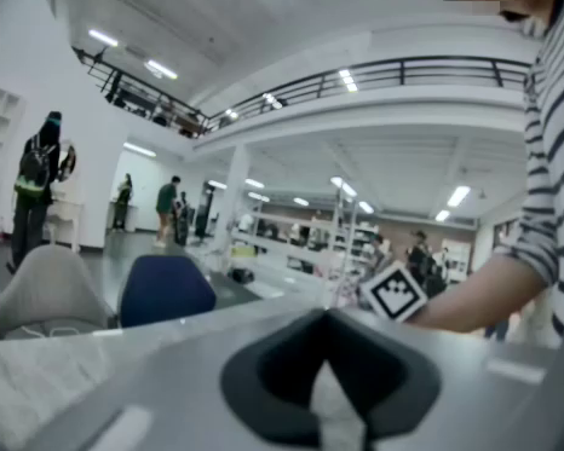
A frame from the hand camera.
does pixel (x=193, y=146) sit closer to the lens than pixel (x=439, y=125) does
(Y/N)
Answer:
N
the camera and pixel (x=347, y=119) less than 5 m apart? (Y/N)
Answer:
Y
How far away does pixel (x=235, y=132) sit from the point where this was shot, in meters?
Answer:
3.3 m
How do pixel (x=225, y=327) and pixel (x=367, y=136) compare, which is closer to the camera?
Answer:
pixel (x=225, y=327)
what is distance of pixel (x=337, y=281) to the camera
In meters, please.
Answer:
2.4 m
